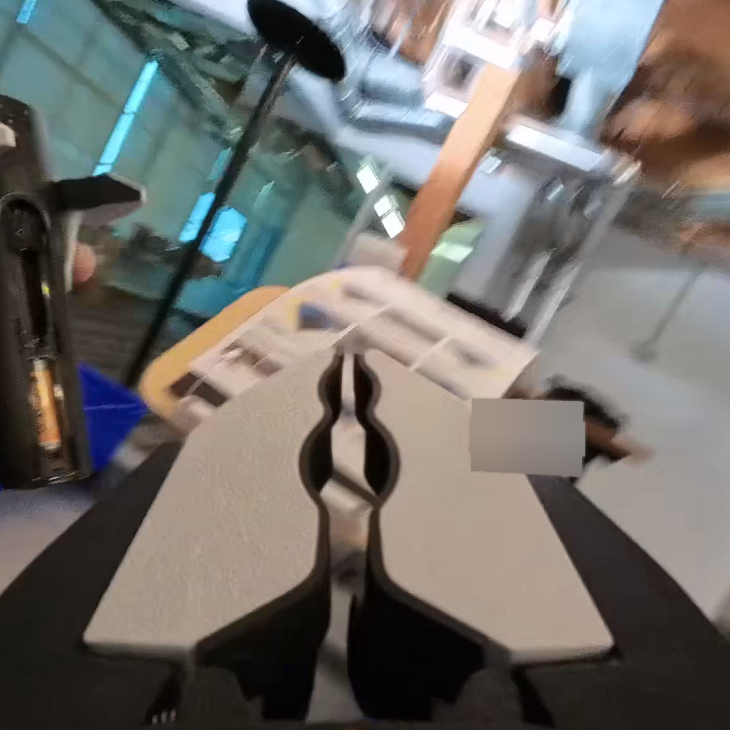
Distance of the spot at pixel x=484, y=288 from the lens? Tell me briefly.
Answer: The distance between the lens and the spot at pixel x=484, y=288 is 4.20 m.
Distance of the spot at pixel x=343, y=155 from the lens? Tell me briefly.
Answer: The distance between the lens and the spot at pixel x=343, y=155 is 4.72 m.
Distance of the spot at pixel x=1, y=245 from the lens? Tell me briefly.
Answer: The distance between the lens and the spot at pixel x=1, y=245 is 0.23 m.
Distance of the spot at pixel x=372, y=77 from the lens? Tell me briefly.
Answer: The distance between the lens and the spot at pixel x=372, y=77 is 3.73 m.
